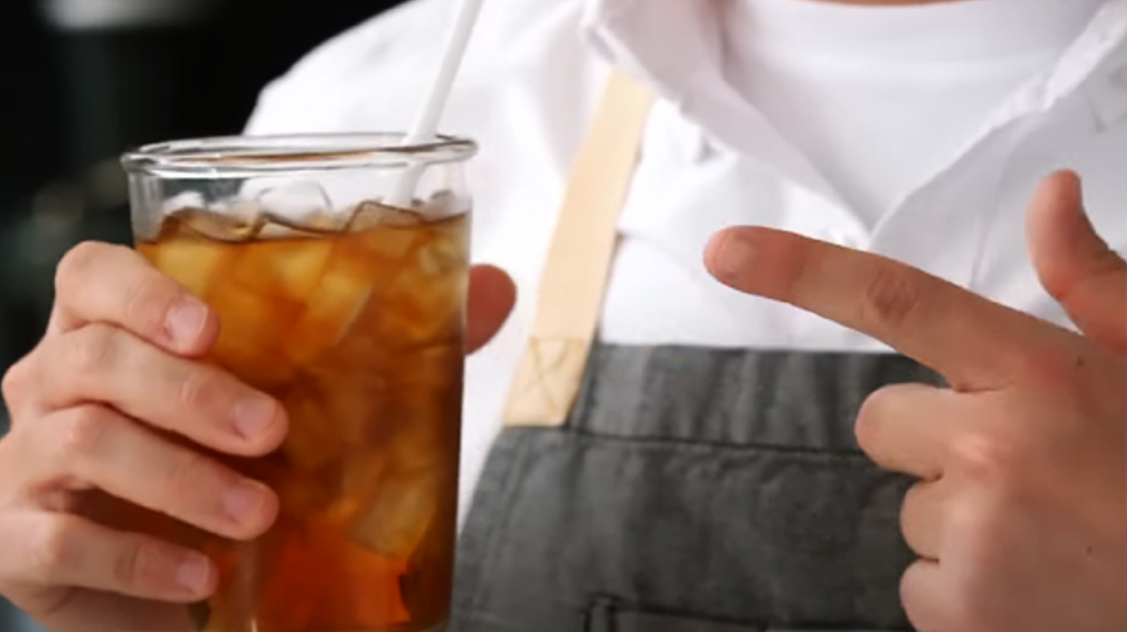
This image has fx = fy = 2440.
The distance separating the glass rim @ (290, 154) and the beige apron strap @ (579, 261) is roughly 21 centimetres.
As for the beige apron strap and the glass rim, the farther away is the beige apron strap.
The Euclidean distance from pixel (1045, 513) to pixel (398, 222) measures 17 centimetres.
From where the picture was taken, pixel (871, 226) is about 75 centimetres away.
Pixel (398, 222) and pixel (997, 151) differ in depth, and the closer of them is pixel (398, 222).
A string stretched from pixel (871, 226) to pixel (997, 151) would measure 5 centimetres.
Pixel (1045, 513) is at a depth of 58 centimetres.
